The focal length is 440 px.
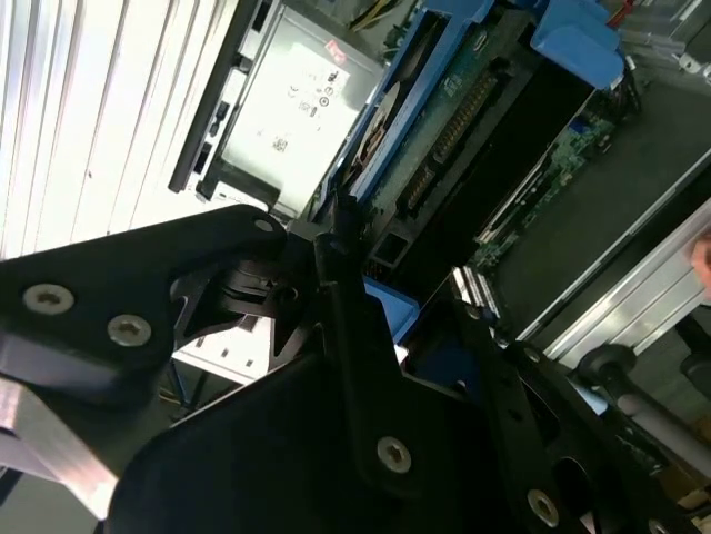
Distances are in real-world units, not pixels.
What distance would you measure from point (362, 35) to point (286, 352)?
0.397 m

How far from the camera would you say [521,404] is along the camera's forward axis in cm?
9.0

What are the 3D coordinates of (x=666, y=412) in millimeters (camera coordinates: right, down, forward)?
(416, 196, 579)

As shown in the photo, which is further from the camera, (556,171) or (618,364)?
(618,364)

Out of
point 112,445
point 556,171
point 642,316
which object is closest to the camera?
point 112,445

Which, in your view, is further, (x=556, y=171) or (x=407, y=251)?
(x=556, y=171)

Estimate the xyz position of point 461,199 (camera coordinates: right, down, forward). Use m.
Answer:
(0.028, -0.017, 0.113)

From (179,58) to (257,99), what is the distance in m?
0.200

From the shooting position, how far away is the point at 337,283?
0.097 meters

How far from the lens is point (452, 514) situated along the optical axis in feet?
0.216

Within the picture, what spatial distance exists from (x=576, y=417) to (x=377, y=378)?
56mm

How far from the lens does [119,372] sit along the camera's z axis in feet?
0.203

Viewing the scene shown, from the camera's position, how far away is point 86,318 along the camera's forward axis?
0.065 meters

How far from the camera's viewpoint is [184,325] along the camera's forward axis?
0.094 metres

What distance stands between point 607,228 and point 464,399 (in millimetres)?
352

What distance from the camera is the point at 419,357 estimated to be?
0.124m

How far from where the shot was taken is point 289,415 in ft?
0.232

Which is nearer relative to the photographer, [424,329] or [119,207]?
[424,329]

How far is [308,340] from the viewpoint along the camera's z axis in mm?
96

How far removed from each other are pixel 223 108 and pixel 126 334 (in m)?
0.278

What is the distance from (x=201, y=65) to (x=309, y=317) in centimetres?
44.0

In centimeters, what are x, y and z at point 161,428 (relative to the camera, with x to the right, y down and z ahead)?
(-2.9, 2.5, 6.7)

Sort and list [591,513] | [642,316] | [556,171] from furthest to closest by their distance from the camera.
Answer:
1. [642,316]
2. [556,171]
3. [591,513]
